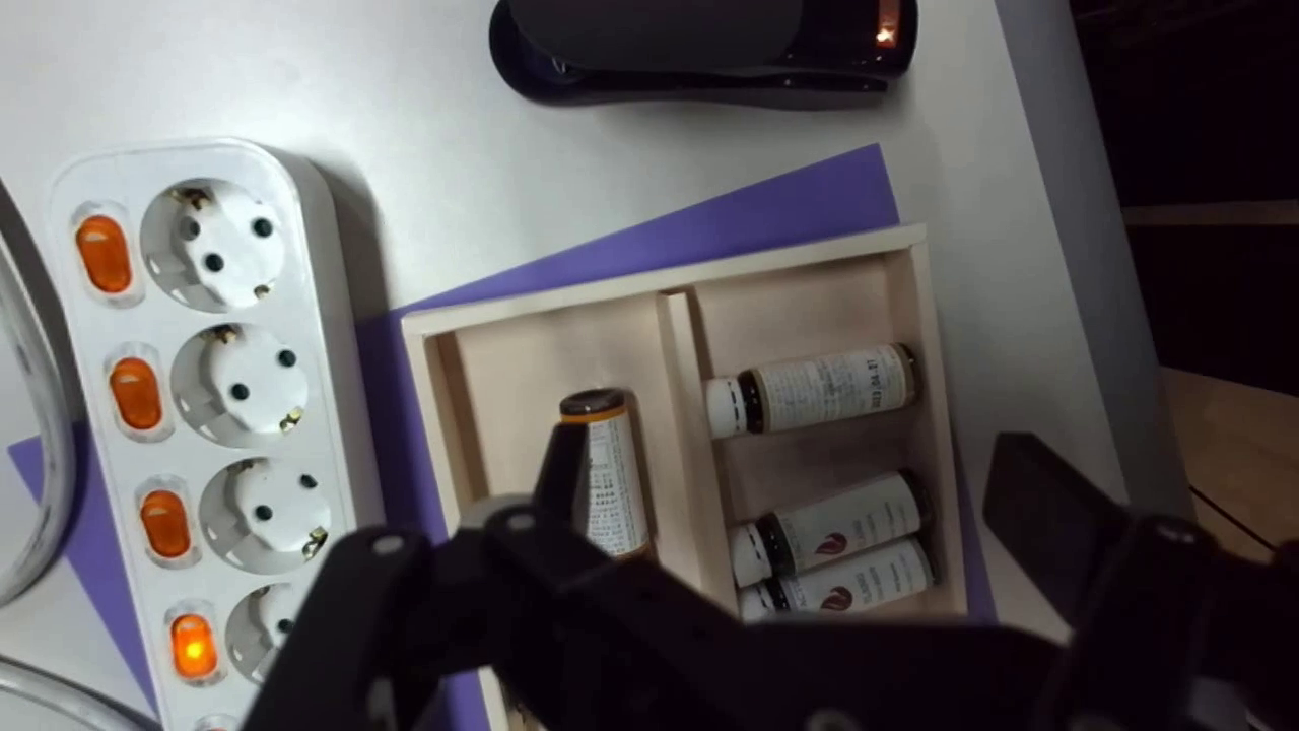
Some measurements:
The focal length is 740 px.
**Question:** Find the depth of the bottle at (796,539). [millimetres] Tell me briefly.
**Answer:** The camera sees the bottle at (796,539) at a depth of 276 mm.

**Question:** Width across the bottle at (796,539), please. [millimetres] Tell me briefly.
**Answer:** For the bottle at (796,539), the width is 21 mm.

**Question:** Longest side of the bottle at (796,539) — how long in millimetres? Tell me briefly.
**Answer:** End to end, the bottle at (796,539) spans about 77 mm.

